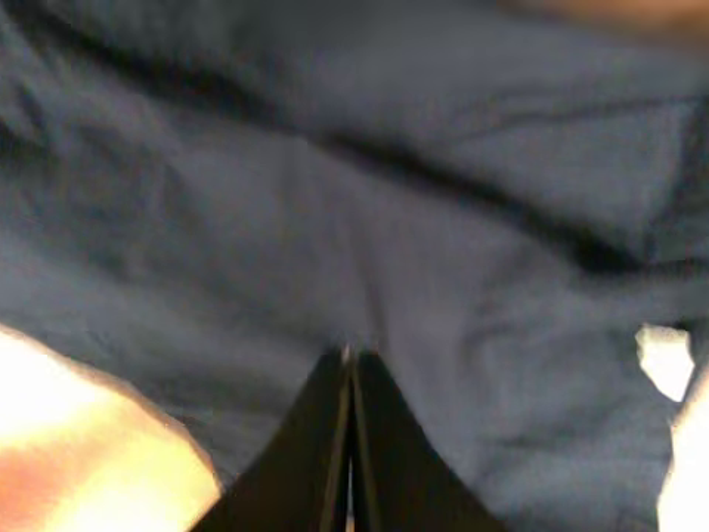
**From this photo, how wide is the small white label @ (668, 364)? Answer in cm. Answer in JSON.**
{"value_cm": 2.1}

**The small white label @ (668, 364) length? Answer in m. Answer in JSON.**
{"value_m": 0.035}

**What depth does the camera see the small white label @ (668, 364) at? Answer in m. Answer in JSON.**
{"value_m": 0.216}

